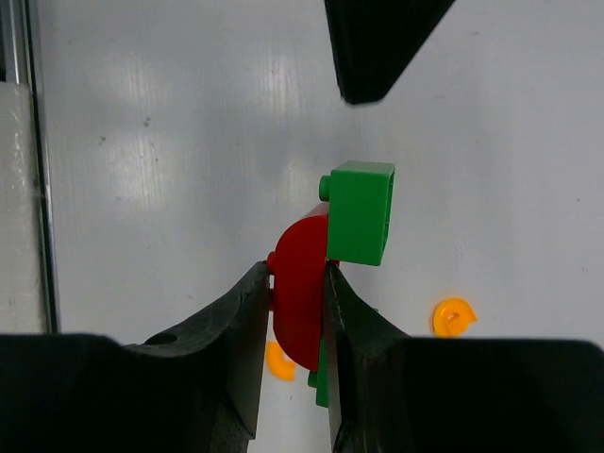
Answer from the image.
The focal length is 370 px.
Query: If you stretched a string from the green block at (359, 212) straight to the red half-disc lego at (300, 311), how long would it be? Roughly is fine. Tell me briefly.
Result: ~5cm
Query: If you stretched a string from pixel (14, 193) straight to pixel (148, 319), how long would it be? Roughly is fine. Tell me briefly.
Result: ~15cm
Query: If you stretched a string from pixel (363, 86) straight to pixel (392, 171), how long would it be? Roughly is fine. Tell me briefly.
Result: ~3cm
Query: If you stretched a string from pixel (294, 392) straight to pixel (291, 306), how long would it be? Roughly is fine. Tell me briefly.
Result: ~25cm
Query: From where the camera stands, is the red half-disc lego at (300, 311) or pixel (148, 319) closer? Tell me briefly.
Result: Going with the red half-disc lego at (300, 311).
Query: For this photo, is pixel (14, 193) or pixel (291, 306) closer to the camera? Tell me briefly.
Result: It's pixel (291, 306).
